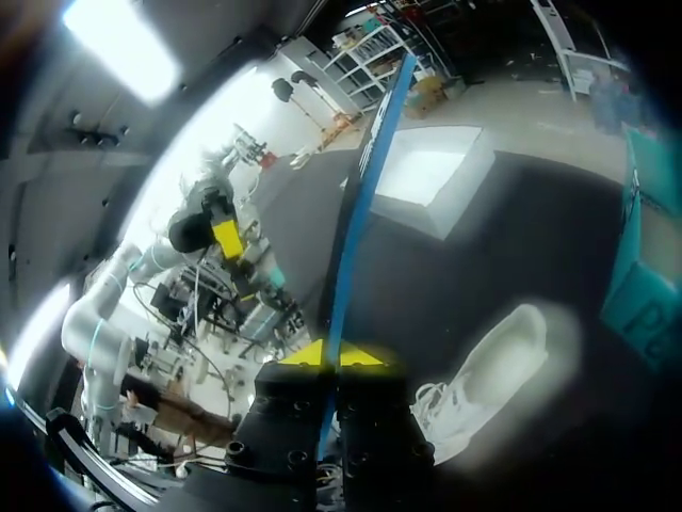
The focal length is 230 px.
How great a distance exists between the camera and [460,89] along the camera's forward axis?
7.088 feet

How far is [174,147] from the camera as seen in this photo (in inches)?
123.72

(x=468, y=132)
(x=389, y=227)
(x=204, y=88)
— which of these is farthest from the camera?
(x=204, y=88)

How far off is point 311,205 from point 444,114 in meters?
2.506

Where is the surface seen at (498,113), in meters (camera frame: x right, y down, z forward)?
(1.752, -1.546, 1.535)

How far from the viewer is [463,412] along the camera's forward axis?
0.469 feet

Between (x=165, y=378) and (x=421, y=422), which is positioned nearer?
(x=421, y=422)

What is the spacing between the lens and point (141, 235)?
10.900 feet

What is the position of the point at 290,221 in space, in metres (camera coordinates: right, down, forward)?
(-0.223, -0.190, 1.129)

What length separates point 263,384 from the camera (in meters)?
0.069

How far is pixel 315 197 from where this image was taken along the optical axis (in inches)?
41.93

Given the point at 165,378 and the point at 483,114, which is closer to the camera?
the point at 483,114

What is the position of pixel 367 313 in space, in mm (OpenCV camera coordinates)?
(71, 118, 475)

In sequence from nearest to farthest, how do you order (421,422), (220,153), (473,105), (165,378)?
(421,422) → (220,153) → (473,105) → (165,378)

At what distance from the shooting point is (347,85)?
3.891 m

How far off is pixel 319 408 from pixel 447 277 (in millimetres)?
386

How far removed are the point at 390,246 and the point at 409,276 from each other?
111mm

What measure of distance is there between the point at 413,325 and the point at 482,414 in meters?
0.234

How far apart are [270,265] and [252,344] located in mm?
1021

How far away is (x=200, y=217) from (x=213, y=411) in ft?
9.518

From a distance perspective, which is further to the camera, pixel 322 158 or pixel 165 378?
pixel 165 378

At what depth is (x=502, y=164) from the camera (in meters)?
0.401

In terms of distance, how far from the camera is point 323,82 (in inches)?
146.81
